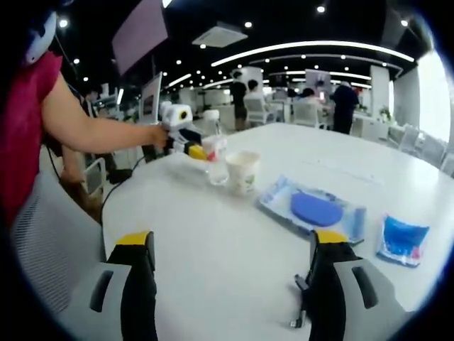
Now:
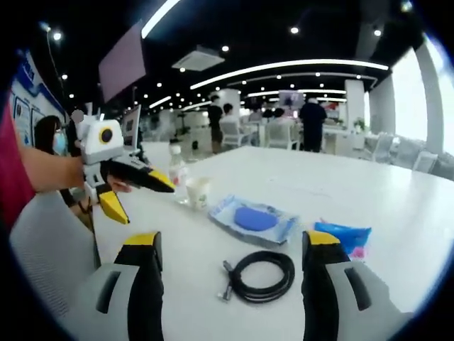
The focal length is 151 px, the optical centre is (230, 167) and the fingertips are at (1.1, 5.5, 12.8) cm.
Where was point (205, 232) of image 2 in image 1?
[254, 225]
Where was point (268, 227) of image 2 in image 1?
[334, 222]
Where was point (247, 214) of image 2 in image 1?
[307, 203]
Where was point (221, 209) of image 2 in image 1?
[274, 195]
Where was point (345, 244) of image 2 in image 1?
[404, 243]
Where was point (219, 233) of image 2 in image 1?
[272, 227]
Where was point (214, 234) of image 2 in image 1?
[266, 228]
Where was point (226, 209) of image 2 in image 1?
[280, 196]
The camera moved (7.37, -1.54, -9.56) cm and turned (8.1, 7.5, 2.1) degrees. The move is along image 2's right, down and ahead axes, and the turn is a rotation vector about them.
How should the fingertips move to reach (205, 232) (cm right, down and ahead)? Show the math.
Same point in image 1: (254, 225)
Lens distortion: too large to triangulate
Depth ≈ 31.6 cm
Right of the camera ≈ -5.7 cm
Down from the camera ≈ 14.7 cm
From the fingertips = (right, down, depth) - fingertips = (-5.7, 14.7, 31.6) - (1.1, 5.5, 12.8) = (-6.8, 9.2, 18.8) cm
Would the fingertips close on that exact spot? no
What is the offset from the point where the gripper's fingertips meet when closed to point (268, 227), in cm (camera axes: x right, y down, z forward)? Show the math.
Same point in image 1: (334, 222)
Lens distortion: too large to triangulate
Depth ≈ 30.2 cm
Right of the camera ≈ 8.3 cm
Down from the camera ≈ 13.0 cm
From the fingertips = (right, down, depth) - fingertips = (8.3, 13.0, 30.2) - (1.1, 5.5, 12.8) = (7.2, 7.5, 17.4) cm
Would the fingertips close on that exact spot? no
